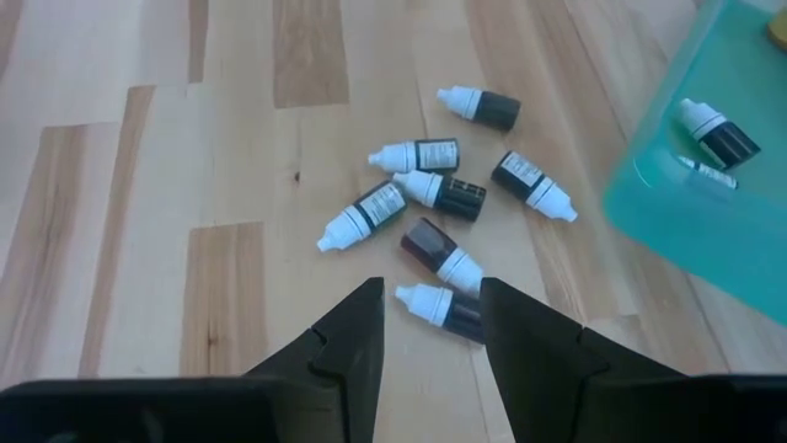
**Let me know the depth of the white cap seen at column 427, row 299. Answer in a sentence.**
In this image, the depth of the white cap seen at column 427, row 299 is roughly 18.1 cm.

**From this photo, how wide is the white cap seen at column 427, row 299? Answer in a sentence.**
The real-world width of the white cap seen at column 427, row 299 is close to 1.4 cm.

**How much jaw opening does the dark bottle seen at column 446, row 195 require? Answer in a sentence.**
A gripper closing on the dark bottle seen at column 446, row 195 needs an opening of about 1.6 cm.

**Can you estimate how far the white cap seen at column 427, row 299 is from the dark bottle seen at column 446, row 195? Answer in a sentence.**
The 3D distance between the dark bottle seen at column 446, row 195 and the white cap seen at column 427, row 299 comes to 5.5 cm.

**What's the biggest dimension of the white cap seen at column 427, row 299? Answer in a sentence.**
Lengthwise, the white cap seen at column 427, row 299 comes in at around 2.5 cm.

